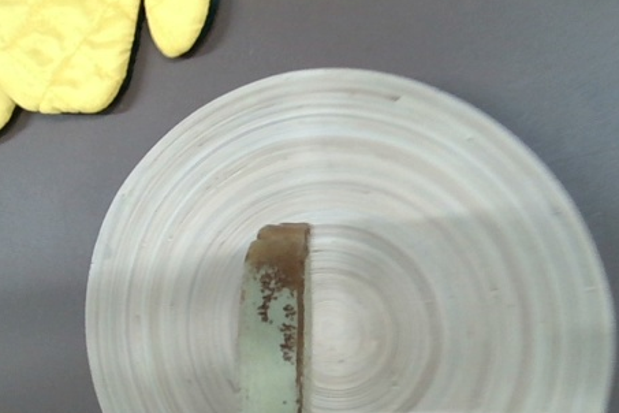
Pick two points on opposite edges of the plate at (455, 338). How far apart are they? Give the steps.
Real span ~ 29.8 cm
Edge pixels: (90, 266), (614, 327)
Apparent span = sqrt((614 - 90)**2 + (327 - 266)**2) = 528 px
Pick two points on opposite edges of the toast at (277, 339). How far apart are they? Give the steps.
Real span ~ 1.9 cm
Edge pixels: (237, 339), (309, 339)
Apparent span = 309 - 237 = 72 px
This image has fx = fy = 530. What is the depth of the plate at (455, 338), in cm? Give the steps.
Depth = focal length * real span / apparent span = 530 * 29.8 / 528 = 29.9 cm
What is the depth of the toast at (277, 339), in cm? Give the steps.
Depth = focal length * real span / apparent span = 530 * 1.9 / 72 = 14.0 cm
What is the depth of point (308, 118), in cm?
29.8
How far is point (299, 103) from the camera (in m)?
0.294
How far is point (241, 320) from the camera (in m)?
0.144
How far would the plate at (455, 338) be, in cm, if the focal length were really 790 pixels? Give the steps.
Depth = focal length * real span / apparent span = 790 * 29.8 / 528 = 44.6 cm
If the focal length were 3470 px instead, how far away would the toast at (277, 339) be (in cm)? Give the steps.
Depth = focal length * real span / apparent span = 3470 * 1.9 / 72 = 91.6 cm
